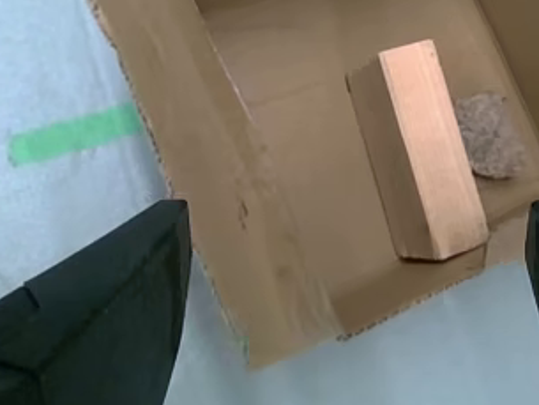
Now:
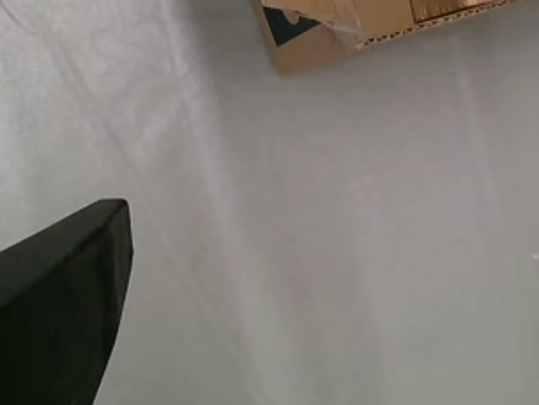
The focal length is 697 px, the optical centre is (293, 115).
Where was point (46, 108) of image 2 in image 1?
hidden
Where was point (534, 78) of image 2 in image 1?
[516, 292]
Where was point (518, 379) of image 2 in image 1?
out of view
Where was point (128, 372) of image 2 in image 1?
out of view
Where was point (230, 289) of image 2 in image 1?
out of view
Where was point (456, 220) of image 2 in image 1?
out of view
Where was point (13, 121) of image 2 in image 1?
out of view
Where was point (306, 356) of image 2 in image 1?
out of view
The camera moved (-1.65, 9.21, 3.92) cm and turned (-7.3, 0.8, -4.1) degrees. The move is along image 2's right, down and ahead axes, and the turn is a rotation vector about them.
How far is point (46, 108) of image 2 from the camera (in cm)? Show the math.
Same point in image 1: hidden, so can't triangulate
Depth by eye ≈ 33.9 cm
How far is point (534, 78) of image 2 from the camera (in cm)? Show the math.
Same point in image 1: (516, 292)
Lens distortion: small
With the camera's turn undone = (516, 292) rotated by (7.3, -0.8, 4.1) degrees = (490, 214)
Shift in y = 214 - 78 = 136 px
Pixels from centre = 214 - 115 = 99 px
Depth = (focal length × move down - pixels from centre × move ahead) / shift = (697 × 9.21 - 99 × 3.92) / 136 = (6419.37 - 388.08) / 136 = 6031.29 / 136 = 44.3 cm
